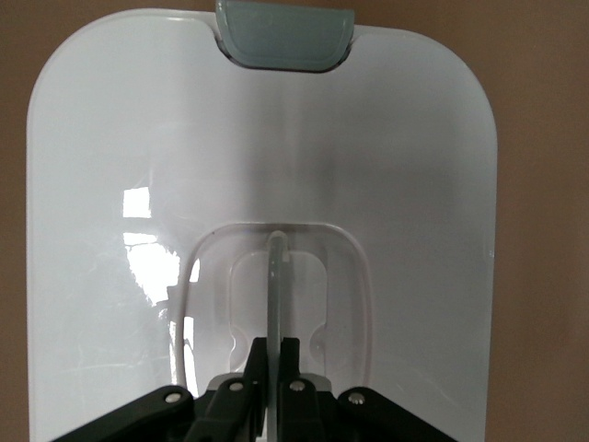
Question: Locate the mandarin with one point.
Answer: The camera can't see the mandarin from here.

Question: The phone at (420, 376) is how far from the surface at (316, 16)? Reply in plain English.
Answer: There isn't a phone in this view.

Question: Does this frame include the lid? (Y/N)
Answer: Y

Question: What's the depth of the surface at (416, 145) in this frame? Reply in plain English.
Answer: Around 24.2cm.

